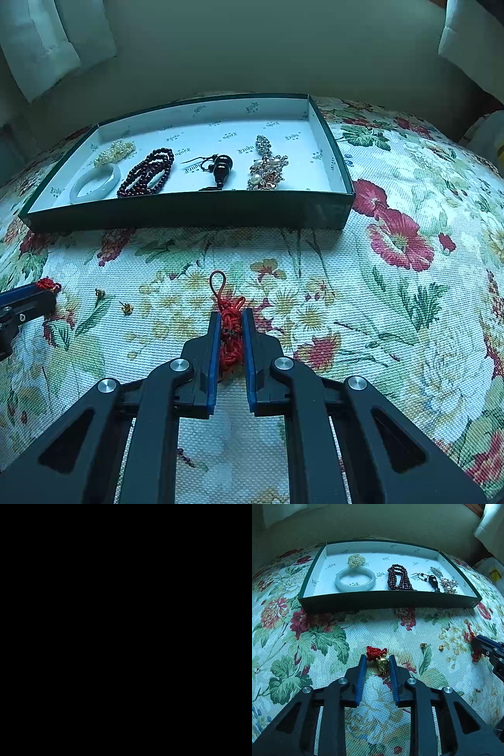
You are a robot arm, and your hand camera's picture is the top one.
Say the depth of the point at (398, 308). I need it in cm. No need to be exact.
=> 13cm
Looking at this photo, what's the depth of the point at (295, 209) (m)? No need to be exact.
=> 0.16m
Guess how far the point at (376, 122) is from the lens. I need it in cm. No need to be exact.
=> 34cm
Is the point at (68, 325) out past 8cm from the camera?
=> Yep
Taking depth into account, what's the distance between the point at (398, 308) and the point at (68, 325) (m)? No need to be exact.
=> 0.24m
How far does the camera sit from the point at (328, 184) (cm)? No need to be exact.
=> 20cm
